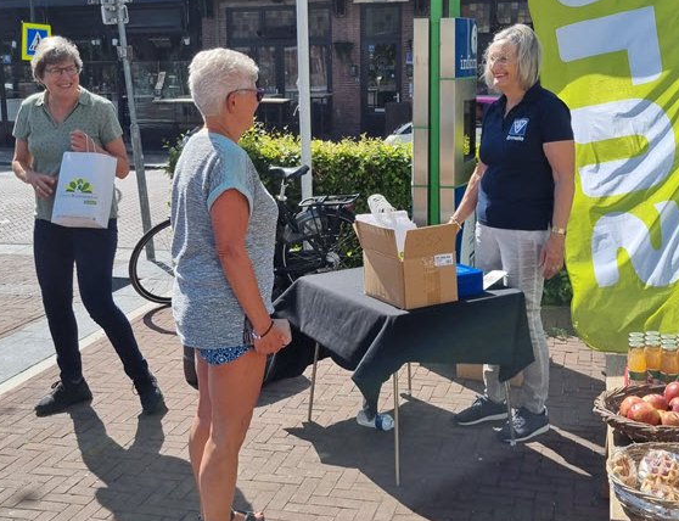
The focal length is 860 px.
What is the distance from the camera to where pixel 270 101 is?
2099 centimetres

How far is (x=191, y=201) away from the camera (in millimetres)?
2873

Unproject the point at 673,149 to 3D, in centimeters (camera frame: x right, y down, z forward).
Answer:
(183, -61, 474)

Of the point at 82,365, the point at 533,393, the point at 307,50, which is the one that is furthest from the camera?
the point at 307,50

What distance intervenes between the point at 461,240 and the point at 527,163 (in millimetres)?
1645

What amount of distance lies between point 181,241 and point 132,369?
201cm

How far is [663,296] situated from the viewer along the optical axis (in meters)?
4.81

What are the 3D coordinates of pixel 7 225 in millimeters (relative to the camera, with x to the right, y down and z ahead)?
(-4279, -447, 11119)

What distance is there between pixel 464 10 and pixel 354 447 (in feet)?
65.2

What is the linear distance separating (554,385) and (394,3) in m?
19.1

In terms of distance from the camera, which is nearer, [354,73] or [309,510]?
[309,510]

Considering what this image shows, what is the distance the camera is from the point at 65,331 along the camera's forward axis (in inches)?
191

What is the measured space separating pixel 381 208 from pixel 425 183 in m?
1.71

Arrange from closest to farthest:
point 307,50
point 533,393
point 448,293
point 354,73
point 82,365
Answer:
point 448,293 < point 533,393 < point 82,365 < point 307,50 < point 354,73

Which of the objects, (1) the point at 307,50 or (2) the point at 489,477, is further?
(1) the point at 307,50

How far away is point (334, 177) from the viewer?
23.7ft

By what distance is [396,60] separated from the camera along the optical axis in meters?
22.8

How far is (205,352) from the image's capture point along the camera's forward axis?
3.00 metres

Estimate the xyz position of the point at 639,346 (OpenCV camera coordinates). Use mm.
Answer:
(1271, 364, 3662)

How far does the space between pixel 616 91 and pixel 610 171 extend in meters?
0.45

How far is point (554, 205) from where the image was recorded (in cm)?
409

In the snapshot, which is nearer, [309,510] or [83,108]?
[309,510]

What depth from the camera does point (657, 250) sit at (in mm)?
4838
